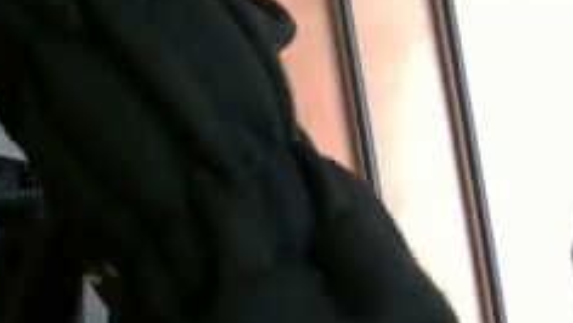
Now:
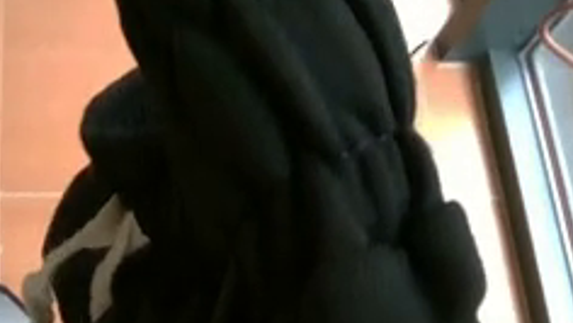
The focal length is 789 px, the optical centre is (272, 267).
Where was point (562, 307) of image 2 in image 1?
out of view
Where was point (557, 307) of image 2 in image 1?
out of view
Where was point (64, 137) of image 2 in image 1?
out of view
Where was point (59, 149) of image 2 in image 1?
out of view
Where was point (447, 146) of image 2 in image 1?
out of view
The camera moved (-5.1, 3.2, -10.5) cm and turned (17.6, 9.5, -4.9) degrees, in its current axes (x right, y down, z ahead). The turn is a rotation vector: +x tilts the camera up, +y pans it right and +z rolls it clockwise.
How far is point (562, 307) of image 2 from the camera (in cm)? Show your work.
In image 1: out of view, so can't triangulate
Depth ≈ 147.3 cm
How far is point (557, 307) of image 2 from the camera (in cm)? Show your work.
In image 1: out of view, so can't triangulate
Depth ≈ 146.6 cm
